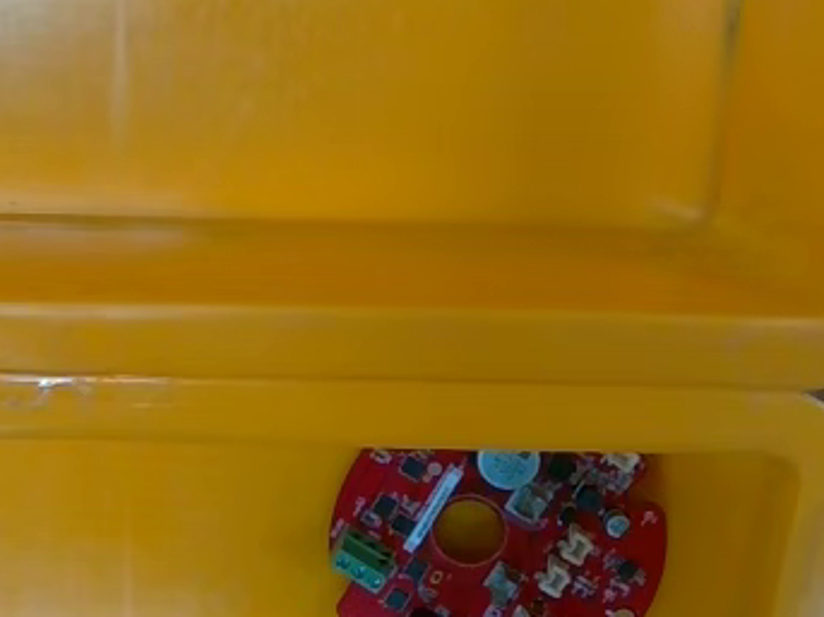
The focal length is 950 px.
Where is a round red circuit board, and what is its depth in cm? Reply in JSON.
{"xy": [575, 560], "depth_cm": 25.3}
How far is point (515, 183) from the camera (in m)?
0.24
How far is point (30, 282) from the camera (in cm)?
20.0
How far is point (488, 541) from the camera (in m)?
0.27
